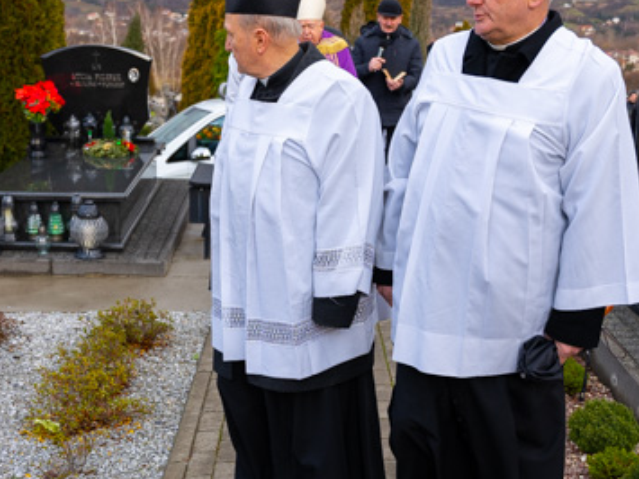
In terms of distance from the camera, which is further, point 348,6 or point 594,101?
point 348,6

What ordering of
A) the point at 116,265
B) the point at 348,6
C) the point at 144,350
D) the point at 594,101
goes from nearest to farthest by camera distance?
the point at 594,101
the point at 144,350
the point at 116,265
the point at 348,6

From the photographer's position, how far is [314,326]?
357 cm

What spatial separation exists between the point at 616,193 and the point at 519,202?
320 millimetres

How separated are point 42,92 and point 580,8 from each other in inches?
1189

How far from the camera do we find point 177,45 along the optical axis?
30965 mm

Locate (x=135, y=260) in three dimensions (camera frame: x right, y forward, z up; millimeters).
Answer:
(-1630, 8413, -184)

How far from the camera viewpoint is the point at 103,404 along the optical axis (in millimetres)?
5327

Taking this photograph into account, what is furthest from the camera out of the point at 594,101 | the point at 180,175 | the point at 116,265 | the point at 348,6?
the point at 348,6

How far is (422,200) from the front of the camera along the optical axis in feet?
11.2

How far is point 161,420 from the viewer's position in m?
5.38

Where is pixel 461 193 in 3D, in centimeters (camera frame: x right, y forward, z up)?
(48, 333, 16)

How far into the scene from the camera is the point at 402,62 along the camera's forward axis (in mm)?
9698

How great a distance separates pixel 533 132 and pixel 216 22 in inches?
467

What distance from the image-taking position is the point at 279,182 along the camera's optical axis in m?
3.53

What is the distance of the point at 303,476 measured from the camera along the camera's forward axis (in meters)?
3.75

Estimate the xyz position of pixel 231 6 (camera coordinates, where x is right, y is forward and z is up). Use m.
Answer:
(-0.33, 3.58, 0.87)

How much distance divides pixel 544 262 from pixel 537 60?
69 centimetres

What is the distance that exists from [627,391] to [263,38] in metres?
3.26

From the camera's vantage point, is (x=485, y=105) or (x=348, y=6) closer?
(x=485, y=105)

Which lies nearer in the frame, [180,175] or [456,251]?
[456,251]

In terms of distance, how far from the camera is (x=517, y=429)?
11.4 feet

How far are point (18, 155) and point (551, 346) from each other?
1007 centimetres
